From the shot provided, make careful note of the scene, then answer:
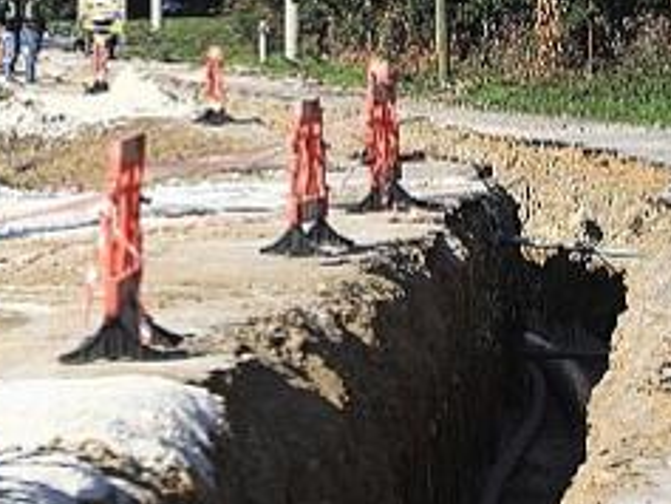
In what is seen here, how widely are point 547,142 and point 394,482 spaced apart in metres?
19.4

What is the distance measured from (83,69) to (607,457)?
46764 millimetres

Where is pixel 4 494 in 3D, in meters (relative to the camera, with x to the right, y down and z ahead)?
(-0.94, 0.69, 8.53)

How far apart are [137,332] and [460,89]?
3548 cm

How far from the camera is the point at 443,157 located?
3134 cm

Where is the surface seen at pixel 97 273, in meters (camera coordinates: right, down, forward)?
(-1.02, 0.09, 12.95)

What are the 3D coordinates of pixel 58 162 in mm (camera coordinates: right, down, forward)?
(-3050, -978, 33063)

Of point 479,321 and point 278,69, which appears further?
point 278,69

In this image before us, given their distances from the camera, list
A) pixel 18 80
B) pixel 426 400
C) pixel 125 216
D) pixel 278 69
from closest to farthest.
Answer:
pixel 125 216
pixel 426 400
pixel 18 80
pixel 278 69

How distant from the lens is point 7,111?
120 ft

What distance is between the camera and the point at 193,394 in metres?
11.0

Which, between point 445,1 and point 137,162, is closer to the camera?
point 137,162

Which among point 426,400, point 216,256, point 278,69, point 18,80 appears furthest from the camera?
point 278,69

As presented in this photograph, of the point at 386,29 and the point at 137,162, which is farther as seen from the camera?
the point at 386,29

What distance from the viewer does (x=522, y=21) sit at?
169 ft

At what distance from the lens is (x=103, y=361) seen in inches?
490

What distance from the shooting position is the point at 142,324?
42.1ft

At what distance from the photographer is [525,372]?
23.0 meters

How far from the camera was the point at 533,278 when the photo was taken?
2531cm

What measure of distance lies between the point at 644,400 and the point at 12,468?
4.33m

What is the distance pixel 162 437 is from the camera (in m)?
10.1

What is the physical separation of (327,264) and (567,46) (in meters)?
31.8

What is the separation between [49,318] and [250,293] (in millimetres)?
1363
